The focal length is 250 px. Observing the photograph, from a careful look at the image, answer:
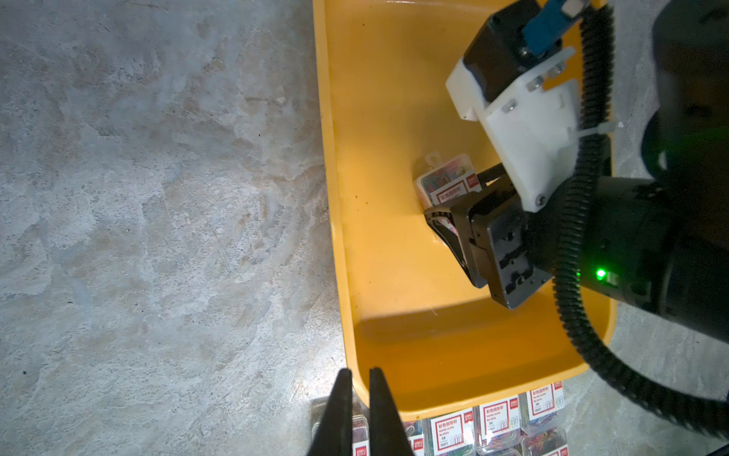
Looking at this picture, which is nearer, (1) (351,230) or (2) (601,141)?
(2) (601,141)

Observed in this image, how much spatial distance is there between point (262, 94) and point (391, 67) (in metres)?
0.125

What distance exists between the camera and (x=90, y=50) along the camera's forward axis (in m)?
0.199

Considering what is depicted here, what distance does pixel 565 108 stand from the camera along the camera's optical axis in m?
0.134

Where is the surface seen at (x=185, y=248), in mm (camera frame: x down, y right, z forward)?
(12, -148, 218)

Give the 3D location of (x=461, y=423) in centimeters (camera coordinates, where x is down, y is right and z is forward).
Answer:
(17.7, 10.1, 25.3)

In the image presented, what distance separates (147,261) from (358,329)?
192 mm

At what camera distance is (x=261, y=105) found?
0.745 ft

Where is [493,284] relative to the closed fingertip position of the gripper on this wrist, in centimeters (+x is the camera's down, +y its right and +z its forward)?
(-1.9, 8.7, 7.1)

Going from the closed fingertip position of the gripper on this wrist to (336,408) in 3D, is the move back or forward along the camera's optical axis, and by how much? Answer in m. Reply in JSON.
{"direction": "back", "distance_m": 0.021}

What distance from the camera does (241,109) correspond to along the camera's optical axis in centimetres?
22.4

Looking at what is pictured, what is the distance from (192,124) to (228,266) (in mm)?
117

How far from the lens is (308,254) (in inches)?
9.45

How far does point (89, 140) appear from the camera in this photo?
201 millimetres

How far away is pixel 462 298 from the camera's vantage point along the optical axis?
275mm

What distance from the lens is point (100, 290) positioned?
0.206 m

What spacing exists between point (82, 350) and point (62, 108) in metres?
0.179

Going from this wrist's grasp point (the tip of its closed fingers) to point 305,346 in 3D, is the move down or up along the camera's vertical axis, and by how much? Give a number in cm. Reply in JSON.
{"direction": "down", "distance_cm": 5.0}

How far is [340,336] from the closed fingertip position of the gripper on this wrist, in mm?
160

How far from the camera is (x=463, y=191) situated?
24.0cm

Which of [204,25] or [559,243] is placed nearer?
[559,243]

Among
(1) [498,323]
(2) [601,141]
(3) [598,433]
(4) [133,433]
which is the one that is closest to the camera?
(2) [601,141]

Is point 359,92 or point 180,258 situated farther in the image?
point 359,92

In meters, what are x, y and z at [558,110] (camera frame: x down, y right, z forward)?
(-0.061, 0.105, 0.134)

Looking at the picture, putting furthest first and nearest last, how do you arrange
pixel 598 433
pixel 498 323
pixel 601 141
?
pixel 598 433 → pixel 498 323 → pixel 601 141

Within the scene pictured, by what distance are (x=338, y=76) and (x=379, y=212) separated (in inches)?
4.93

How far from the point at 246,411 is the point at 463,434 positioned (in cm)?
21.1
